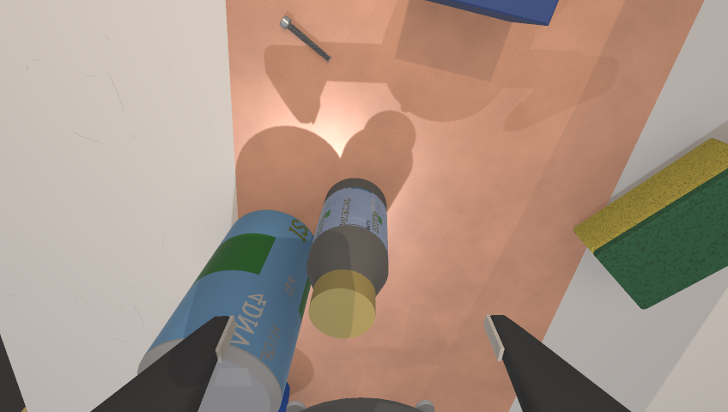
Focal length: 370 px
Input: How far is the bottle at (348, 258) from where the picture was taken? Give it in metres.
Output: Approximately 0.176 m
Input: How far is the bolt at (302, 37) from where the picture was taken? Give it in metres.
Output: Approximately 0.204 m
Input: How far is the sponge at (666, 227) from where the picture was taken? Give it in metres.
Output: Approximately 0.216 m
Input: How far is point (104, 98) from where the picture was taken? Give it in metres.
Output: Approximately 0.229 m
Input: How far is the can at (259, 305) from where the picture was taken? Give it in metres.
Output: Approximately 0.182 m
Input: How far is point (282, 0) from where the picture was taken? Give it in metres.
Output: Approximately 0.200 m
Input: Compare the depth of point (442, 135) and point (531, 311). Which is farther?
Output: Point (531, 311)
